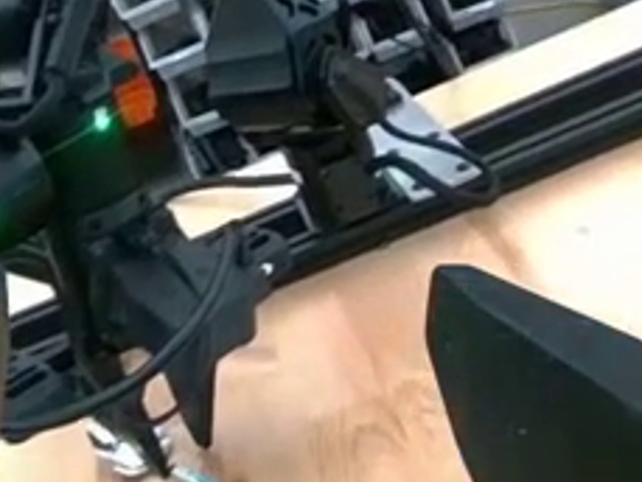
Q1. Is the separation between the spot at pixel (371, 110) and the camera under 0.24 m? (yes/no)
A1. no

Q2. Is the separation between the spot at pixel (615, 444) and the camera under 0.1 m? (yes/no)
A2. yes

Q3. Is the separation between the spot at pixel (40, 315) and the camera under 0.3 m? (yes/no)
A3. no

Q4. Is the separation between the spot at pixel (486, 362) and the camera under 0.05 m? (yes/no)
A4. no

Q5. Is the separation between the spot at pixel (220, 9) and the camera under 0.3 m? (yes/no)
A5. no

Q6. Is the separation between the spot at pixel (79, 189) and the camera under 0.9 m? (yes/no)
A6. yes

